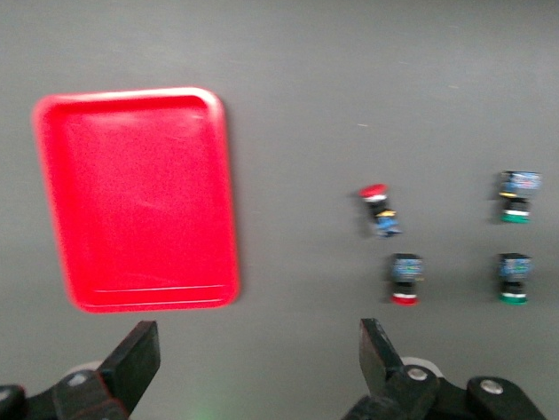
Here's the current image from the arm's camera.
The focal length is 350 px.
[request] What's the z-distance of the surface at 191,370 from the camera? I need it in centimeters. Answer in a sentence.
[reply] The surface at 191,370 sits about 59.6 centimeters away.
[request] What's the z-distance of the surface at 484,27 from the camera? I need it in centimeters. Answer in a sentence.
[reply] The surface at 484,27 sits about 48.7 centimeters away.
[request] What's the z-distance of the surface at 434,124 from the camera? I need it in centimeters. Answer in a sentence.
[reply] The surface at 434,124 sits about 51.3 centimeters away.
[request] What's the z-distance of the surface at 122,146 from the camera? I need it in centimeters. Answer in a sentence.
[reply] The surface at 122,146 sits about 52.1 centimeters away.
